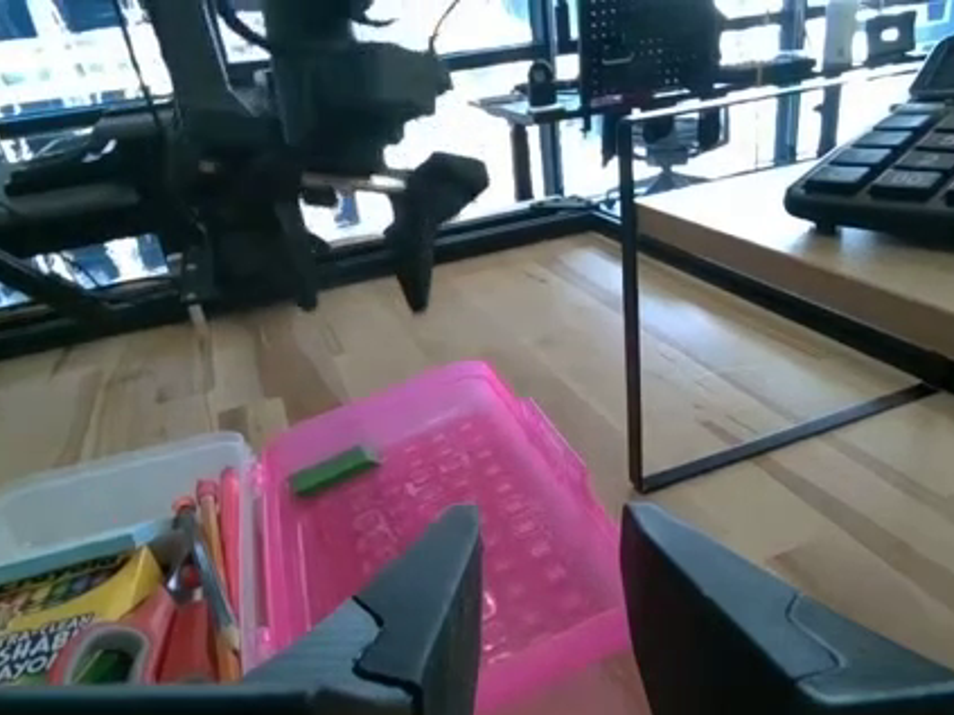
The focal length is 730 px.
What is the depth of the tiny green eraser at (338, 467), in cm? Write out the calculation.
True size: about 4.7 cm
Edge pixels: (291, 490), (371, 453)
Size in pixels = sqrt((371 - 291)^2 + (490 - 453)^2) = 88 px
Distance = focal length * true size / size in pixels = 730 * 4.7 / 88 = 39.0 cm
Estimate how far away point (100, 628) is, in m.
0.261
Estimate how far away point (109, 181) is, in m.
1.043
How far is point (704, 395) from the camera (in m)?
0.456
